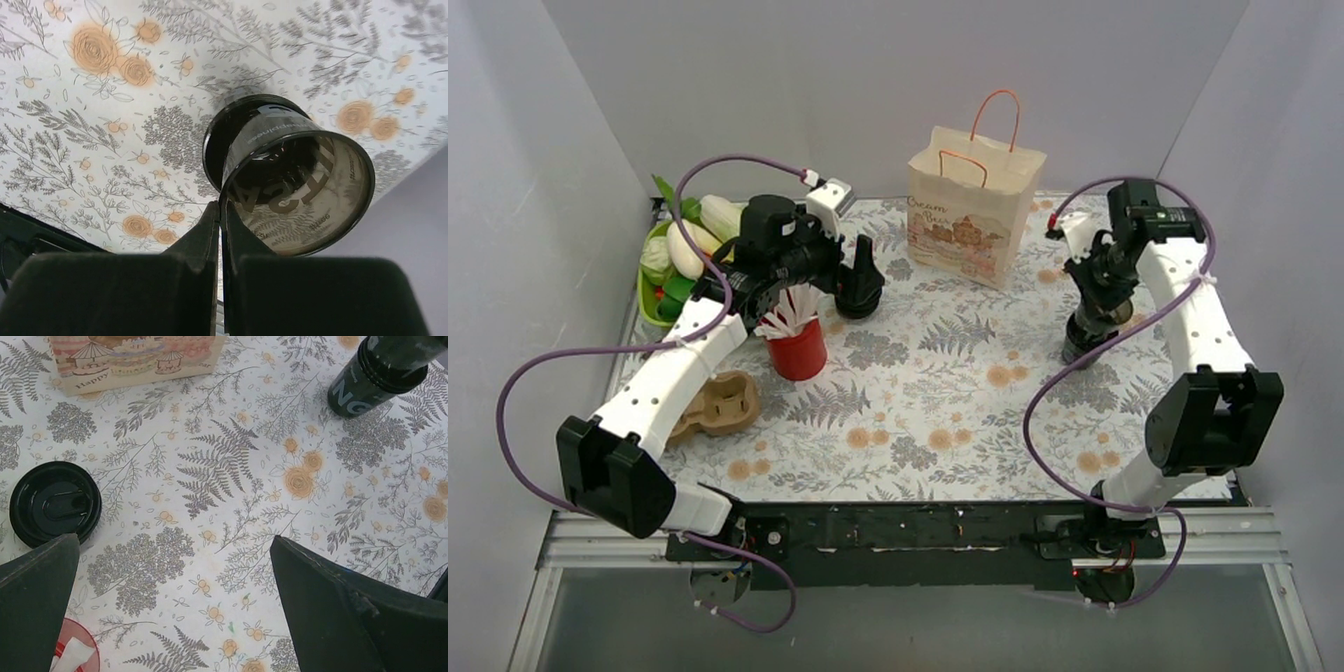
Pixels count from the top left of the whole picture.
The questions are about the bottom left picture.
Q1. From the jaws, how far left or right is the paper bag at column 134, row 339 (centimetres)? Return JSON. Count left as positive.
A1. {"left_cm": 4.8}

